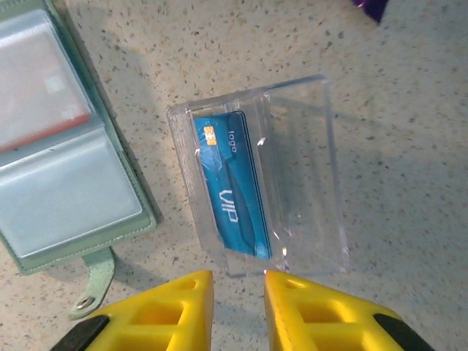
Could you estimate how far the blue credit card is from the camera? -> 161 mm
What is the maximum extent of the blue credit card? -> 85 mm
